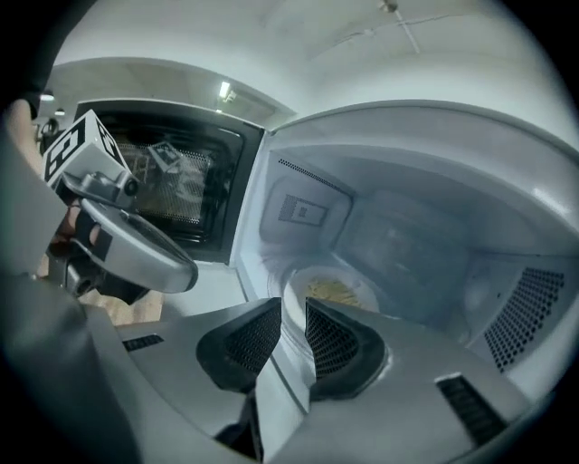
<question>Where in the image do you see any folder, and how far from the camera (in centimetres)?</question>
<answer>I'd need a view that shows the folder, and this one doesn't.</answer>
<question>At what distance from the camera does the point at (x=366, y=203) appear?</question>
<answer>30.7 cm</answer>
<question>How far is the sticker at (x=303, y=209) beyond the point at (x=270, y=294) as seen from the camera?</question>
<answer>12.3 cm</answer>
